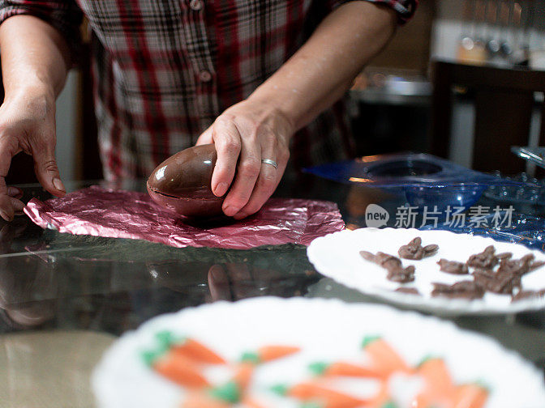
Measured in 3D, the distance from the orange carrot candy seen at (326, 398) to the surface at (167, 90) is 0.800 meters.
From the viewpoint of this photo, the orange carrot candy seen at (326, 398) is 0.594 meters away.
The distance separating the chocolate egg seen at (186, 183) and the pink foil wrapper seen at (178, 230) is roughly 0.055 meters.
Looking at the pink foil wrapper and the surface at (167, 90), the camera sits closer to the pink foil wrapper.
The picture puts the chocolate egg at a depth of 0.923 meters.
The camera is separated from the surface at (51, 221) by 0.939 meters.
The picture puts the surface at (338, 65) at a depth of 1.129 meters.
